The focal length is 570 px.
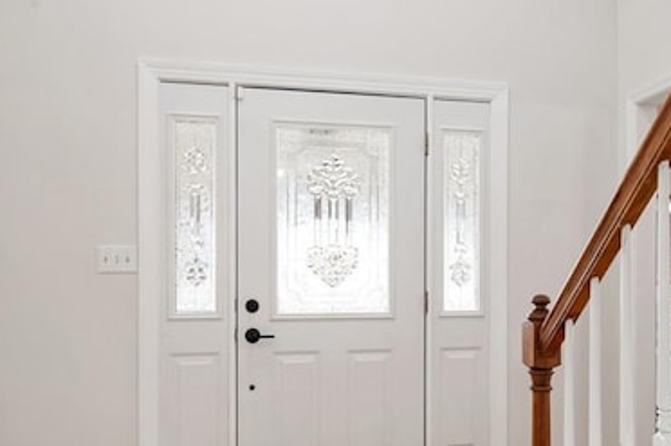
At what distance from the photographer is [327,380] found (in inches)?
107

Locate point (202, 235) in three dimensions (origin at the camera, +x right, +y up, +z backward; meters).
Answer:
(-0.61, -0.07, -2.75)

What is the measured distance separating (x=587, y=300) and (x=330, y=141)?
69.8 inches

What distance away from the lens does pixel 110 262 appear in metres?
2.66

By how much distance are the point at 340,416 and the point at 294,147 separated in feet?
4.36

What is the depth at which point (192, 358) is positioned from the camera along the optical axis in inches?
105

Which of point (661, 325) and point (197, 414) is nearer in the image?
point (661, 325)

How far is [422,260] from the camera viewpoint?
9.25 feet

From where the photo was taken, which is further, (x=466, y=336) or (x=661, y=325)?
(x=466, y=336)

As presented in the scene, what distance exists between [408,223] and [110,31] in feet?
5.29

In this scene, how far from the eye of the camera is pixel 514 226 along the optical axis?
287 cm

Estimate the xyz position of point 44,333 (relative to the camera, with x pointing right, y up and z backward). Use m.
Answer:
(-1.28, -0.50, -2.61)

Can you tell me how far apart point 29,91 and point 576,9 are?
105 inches

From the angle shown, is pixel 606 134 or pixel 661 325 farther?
pixel 606 134

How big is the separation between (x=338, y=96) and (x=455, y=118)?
60 cm

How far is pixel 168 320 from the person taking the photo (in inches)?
105

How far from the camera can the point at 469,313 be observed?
2.82 meters

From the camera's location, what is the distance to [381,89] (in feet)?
9.39

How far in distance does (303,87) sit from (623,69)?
168cm

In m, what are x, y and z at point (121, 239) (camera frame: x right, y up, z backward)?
(-0.95, -0.08, -2.68)

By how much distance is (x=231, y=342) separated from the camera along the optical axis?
2.69 meters
